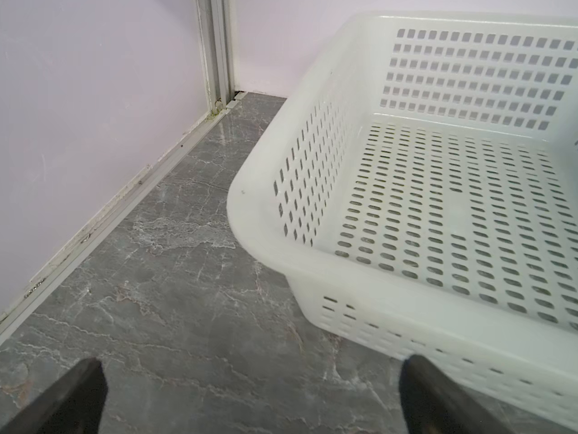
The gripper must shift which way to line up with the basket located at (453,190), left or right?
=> right
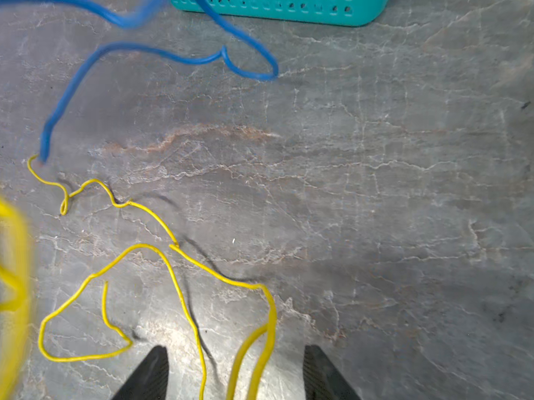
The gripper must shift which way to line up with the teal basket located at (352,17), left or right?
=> right
